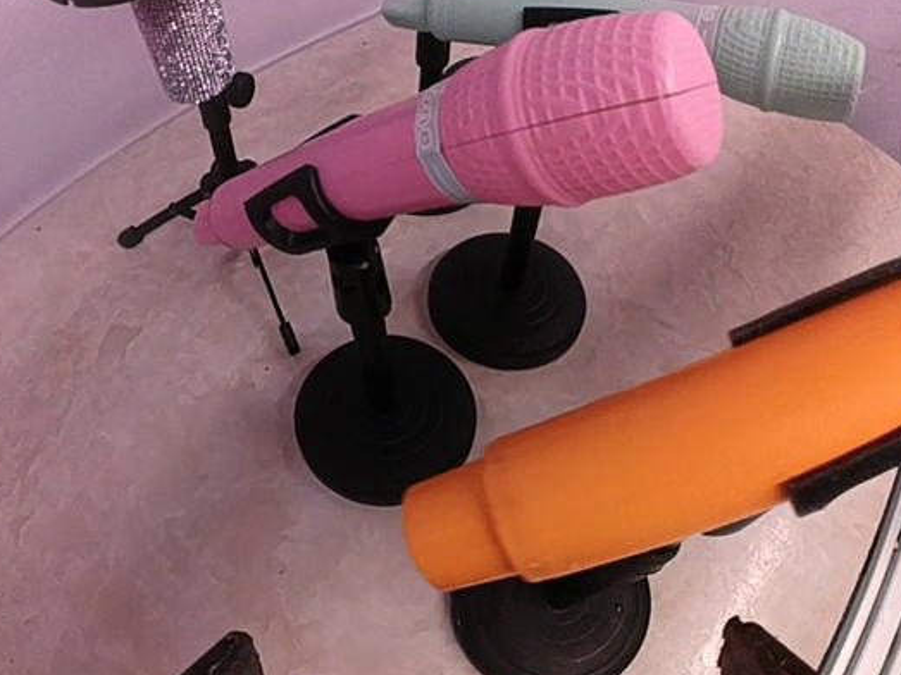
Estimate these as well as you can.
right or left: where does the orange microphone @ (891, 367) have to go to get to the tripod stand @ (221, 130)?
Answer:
Left
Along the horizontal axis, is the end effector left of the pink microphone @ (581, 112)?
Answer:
Yes
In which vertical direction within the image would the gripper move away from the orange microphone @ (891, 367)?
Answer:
Down
